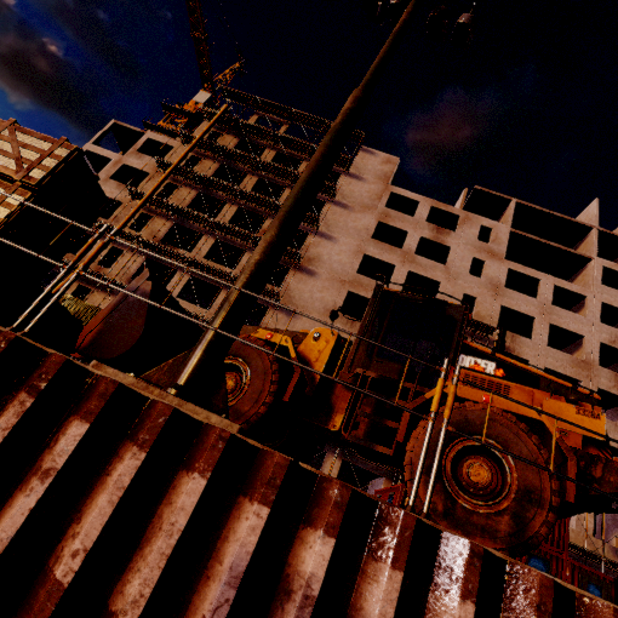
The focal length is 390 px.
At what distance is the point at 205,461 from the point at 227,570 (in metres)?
0.71

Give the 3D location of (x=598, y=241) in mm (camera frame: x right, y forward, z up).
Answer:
(28591, 36971, 6730)

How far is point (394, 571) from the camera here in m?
2.71

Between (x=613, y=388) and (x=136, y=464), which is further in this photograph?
(x=613, y=388)

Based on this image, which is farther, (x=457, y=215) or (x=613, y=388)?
(x=457, y=215)

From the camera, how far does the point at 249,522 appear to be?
281 cm

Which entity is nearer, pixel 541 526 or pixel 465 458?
pixel 541 526

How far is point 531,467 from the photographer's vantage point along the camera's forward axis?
16.3ft

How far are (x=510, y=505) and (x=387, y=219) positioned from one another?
32.2 metres

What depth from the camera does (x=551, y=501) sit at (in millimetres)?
4751

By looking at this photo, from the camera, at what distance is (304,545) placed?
2822 millimetres

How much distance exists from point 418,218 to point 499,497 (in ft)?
108

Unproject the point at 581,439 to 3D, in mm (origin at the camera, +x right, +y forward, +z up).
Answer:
(4062, 5732, -1922)

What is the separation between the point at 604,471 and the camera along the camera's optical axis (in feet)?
17.1

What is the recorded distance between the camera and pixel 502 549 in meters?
4.62

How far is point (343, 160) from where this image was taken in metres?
36.4

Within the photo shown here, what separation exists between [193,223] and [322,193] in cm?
1193

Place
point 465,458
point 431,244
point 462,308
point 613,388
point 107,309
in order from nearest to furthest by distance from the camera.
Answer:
point 465,458
point 462,308
point 107,309
point 613,388
point 431,244

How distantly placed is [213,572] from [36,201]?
509 centimetres

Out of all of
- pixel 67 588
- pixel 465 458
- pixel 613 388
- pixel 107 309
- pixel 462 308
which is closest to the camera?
pixel 67 588

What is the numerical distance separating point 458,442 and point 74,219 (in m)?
6.58

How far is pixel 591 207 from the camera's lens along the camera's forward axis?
3785 centimetres

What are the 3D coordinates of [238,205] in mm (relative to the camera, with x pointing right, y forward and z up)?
(-6297, 34669, 9417)
